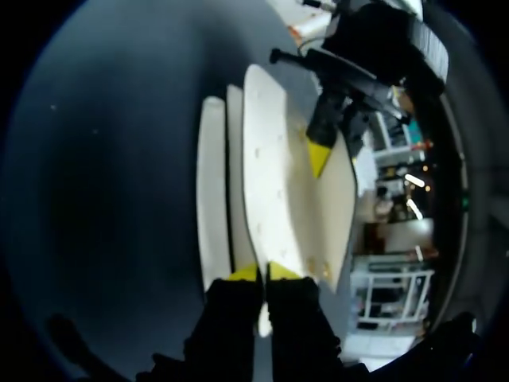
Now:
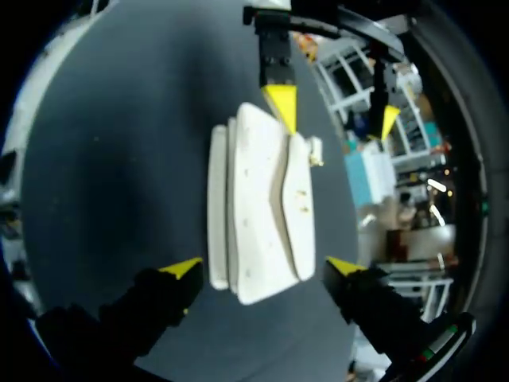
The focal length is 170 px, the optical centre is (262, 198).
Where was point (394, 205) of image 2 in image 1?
[370, 199]
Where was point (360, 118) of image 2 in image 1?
hidden
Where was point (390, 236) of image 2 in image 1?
[367, 229]
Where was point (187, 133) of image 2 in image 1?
[174, 99]
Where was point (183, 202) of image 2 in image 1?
[165, 195]
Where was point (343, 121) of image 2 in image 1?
hidden
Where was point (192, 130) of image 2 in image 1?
[181, 96]
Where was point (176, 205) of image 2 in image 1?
[155, 200]
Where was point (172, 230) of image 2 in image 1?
[151, 238]
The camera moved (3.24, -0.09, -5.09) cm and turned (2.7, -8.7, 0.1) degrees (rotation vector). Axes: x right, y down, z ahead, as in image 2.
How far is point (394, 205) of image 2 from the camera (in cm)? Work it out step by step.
In image 1: (370, 199)
Lens distortion: too large to triangulate
Estimated depth ≈ 276.5 cm
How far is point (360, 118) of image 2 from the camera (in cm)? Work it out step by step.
In image 1: hidden, so can't triangulate
Estimated depth ≈ 232.2 cm
